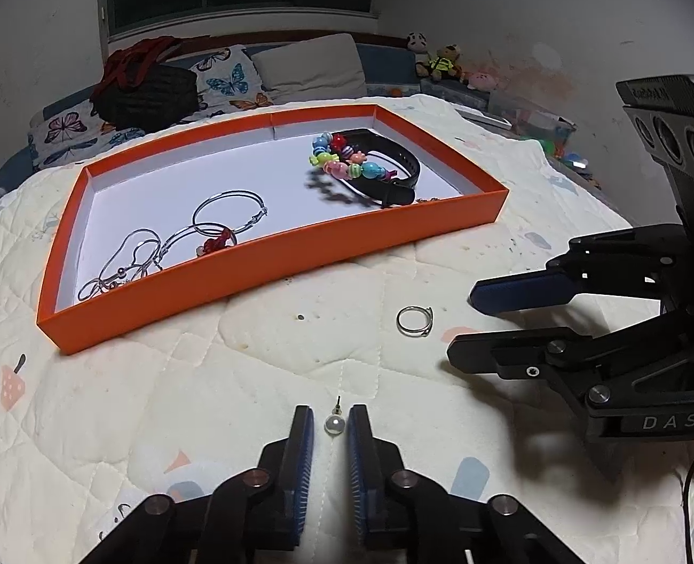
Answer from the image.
Camera distance of the grey pillow near (316, 67)? Use a full sentence.
The camera sees the grey pillow near (316, 67) at a depth of 146.8 centimetres.
Checking: how far is the cream quilt near (237, 363) from my camera right now? Use a full sentence.
From where the picture was taken, the cream quilt near (237, 363) is about 13.6 centimetres away.
Which one is closer to the lens, the point at (144, 487) or the point at (475, 366), in this image? Use a full sentence.
Of the point at (144, 487) and the point at (475, 366), the camera is closer to the point at (144, 487).
How far into the scene is the point at (284, 304), counting from the camera? Use a full sentence.
The image puts the point at (284, 304) at a depth of 16.1 centimetres.
If I'm looking through this camera, how far away is the point at (507, 355)? Use a full sentence.
Seen from the camera, the point at (507, 355) lies at a depth of 11.3 centimetres.
What's the range from the camera to the point at (96, 174)? Use a full sentence.
The distance between the lens and the point at (96, 174) is 22.2 centimetres.
